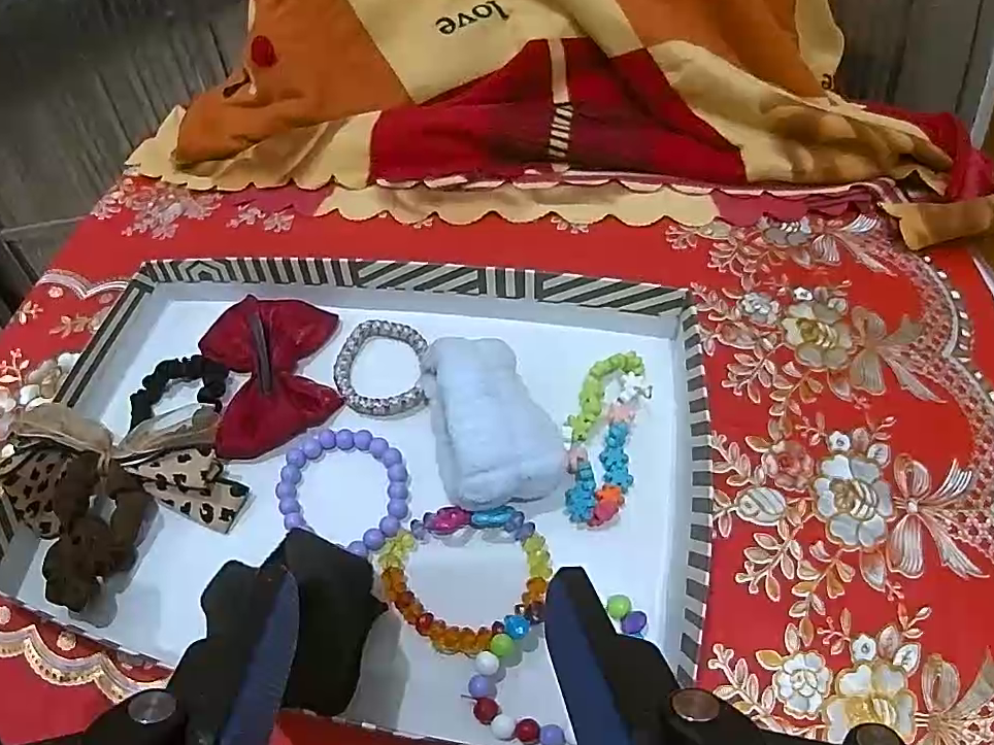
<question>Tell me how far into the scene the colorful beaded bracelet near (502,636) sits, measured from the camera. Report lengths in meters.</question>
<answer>0.236</answer>
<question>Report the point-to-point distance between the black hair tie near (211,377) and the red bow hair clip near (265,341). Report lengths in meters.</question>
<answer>0.037</answer>
